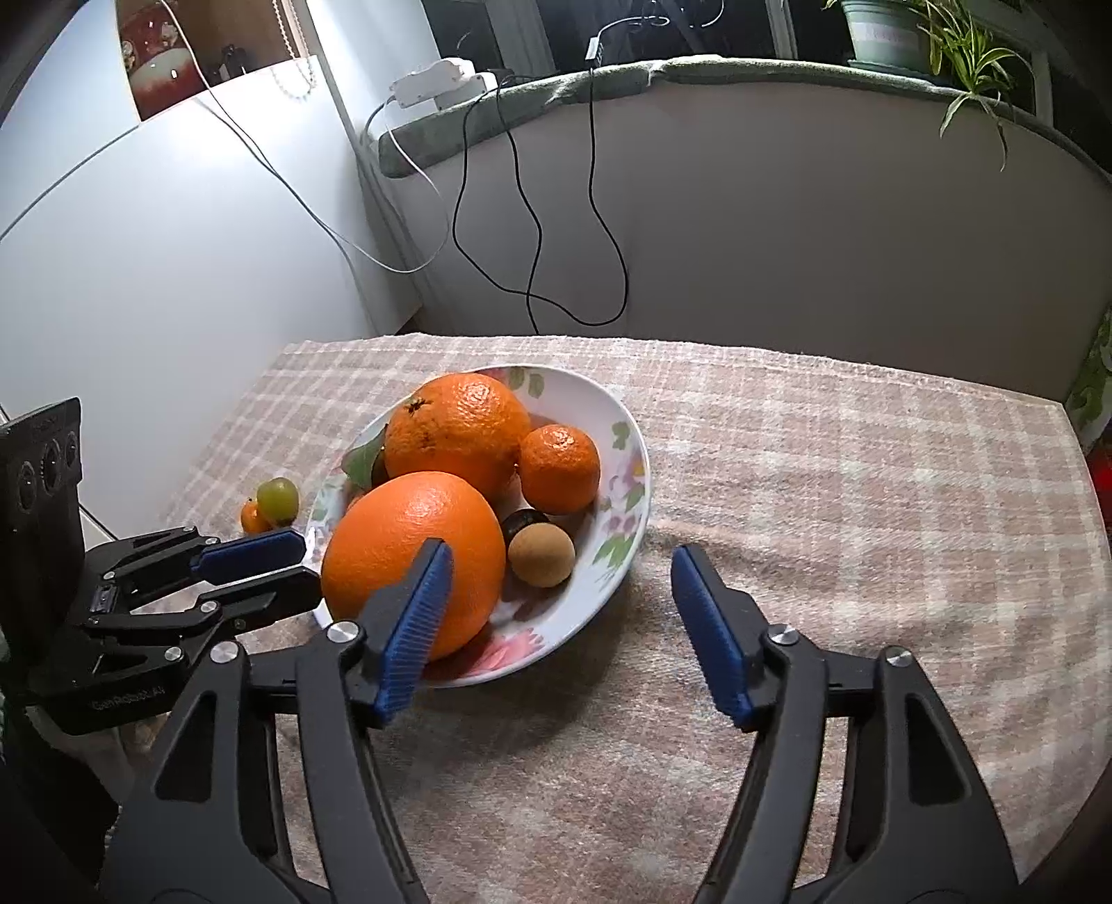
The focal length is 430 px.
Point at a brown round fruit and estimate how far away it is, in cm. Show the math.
Location: (541, 554)
Endpoints: (541, 523), (541, 588)
Size in the image = 588 − 523 = 65 px
Real size ≈ 2.5 cm
Distance from the camera = focal length × real size / size in the image = 430 × 2.5 / 65 = 16.5 cm
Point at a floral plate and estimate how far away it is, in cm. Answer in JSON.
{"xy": [629, 445], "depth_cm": 18.7}
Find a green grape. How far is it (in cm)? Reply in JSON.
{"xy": [277, 500], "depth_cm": 24.5}
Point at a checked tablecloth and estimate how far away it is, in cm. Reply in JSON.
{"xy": [834, 522], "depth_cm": 16.6}
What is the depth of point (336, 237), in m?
0.532
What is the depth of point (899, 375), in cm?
20.9
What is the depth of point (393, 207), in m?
0.584
